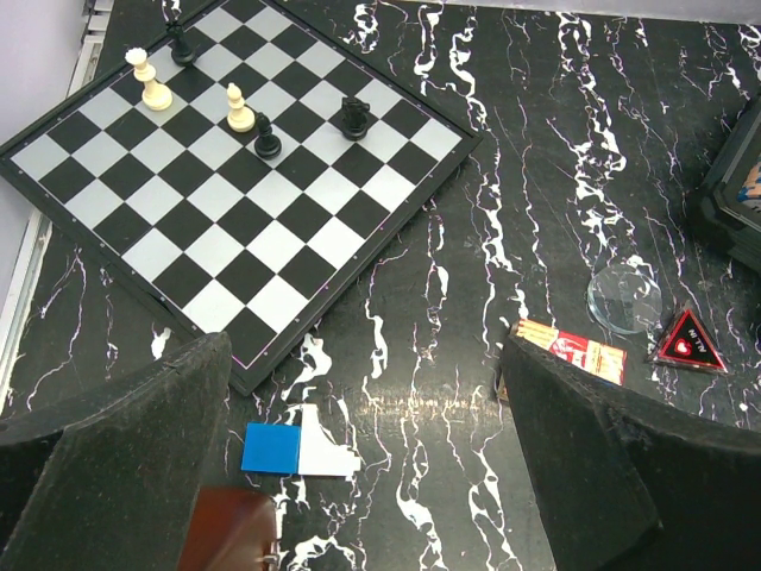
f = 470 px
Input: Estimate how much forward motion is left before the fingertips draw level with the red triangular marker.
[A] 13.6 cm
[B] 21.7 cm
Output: A
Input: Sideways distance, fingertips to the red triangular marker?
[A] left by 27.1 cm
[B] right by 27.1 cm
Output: B
